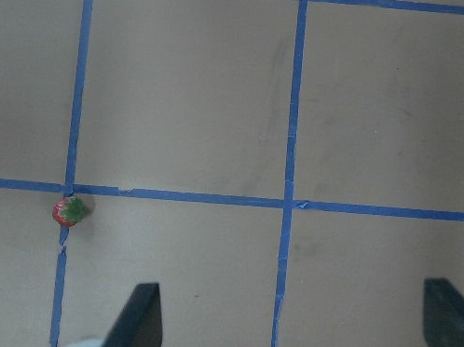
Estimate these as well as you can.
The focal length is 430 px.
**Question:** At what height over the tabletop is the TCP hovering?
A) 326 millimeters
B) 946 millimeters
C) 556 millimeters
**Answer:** A

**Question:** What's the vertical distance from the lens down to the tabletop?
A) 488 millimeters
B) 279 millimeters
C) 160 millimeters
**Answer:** A

